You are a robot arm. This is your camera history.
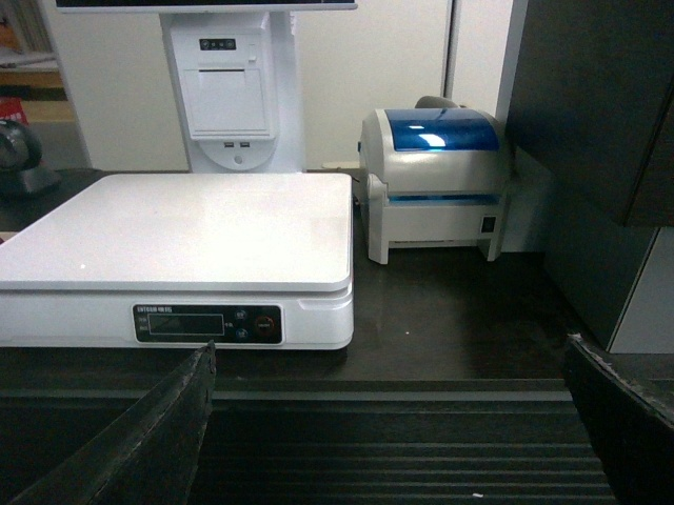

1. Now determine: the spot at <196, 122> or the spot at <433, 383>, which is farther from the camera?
the spot at <196, 122>
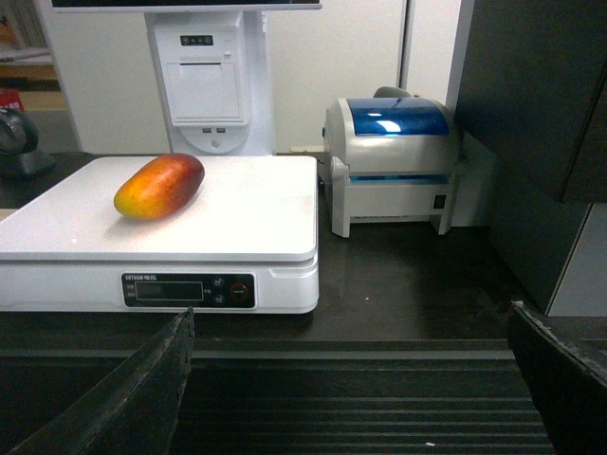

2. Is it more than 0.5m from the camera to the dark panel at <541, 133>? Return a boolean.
false
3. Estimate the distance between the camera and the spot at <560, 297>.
about 0.399m
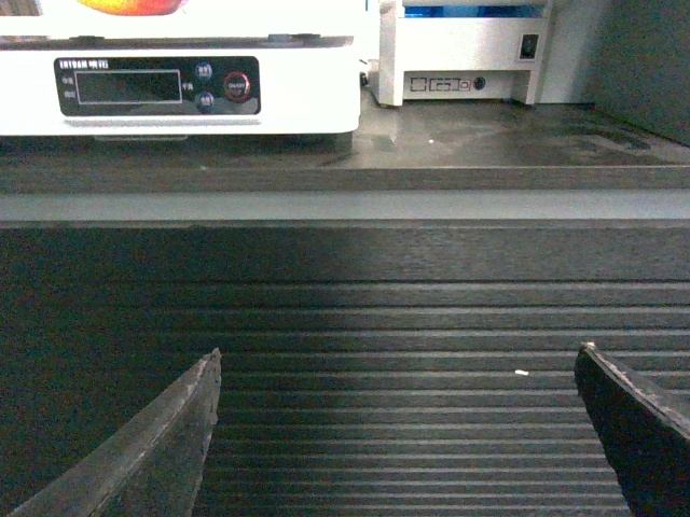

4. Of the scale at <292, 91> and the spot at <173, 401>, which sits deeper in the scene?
the scale at <292, 91>
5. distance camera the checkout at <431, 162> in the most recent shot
about 0.301m
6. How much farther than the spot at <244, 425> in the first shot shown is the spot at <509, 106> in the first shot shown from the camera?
about 0.105m
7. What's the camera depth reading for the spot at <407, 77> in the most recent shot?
about 0.463m
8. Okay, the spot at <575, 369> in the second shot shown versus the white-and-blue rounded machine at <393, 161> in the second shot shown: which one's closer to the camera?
the spot at <575, 369> in the second shot shown
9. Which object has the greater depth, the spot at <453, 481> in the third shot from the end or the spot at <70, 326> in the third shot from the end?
the spot at <453, 481> in the third shot from the end
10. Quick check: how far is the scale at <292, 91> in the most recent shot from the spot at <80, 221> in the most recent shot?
about 0.178m
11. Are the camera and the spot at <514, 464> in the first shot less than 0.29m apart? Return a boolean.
false
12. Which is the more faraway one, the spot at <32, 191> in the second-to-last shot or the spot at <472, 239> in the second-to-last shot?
the spot at <32, 191> in the second-to-last shot
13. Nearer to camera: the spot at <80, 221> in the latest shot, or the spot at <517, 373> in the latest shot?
the spot at <80, 221> in the latest shot
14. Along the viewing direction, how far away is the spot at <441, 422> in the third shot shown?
about 0.398m
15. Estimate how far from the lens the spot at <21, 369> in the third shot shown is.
about 0.359m
